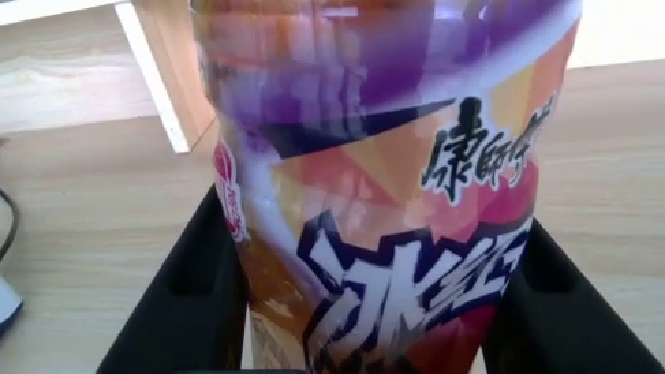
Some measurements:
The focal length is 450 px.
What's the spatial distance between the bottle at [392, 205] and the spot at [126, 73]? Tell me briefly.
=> Around 0.552 m.
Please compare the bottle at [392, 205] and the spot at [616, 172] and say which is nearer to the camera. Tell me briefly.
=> The bottle at [392, 205], it seems.
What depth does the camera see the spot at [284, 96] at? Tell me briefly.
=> Estimated at 0.063 m.
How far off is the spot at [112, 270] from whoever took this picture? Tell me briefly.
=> Approximately 0.331 m.
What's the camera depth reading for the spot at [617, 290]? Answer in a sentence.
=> It's roughly 0.247 m from the lens.
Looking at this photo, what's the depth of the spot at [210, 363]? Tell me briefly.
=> About 0.069 m from the camera.
